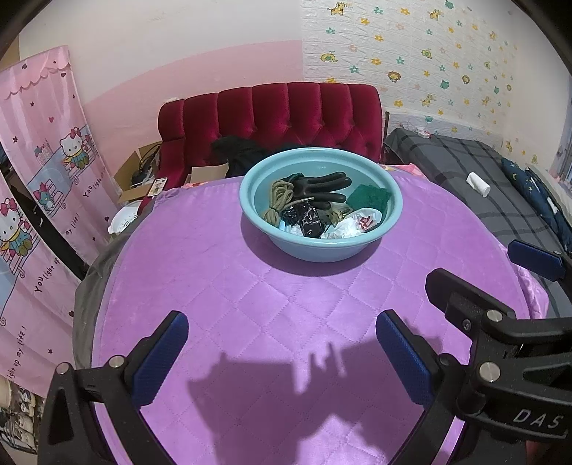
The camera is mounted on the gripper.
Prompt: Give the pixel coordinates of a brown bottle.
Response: Brown bottle not found.

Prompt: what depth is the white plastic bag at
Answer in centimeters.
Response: 33 centimeters.

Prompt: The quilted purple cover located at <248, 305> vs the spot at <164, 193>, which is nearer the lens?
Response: The quilted purple cover located at <248, 305>.

